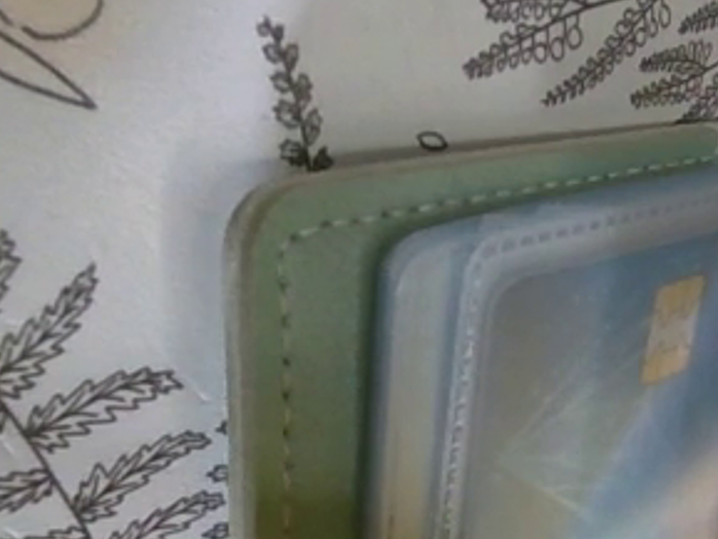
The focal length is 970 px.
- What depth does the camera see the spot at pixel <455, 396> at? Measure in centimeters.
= 8.2
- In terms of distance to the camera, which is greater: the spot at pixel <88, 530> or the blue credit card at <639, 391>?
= blue credit card at <639, 391>
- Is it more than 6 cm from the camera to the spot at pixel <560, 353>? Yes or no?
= yes
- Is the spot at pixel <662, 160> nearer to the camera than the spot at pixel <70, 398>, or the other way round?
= spot at pixel <70, 398>
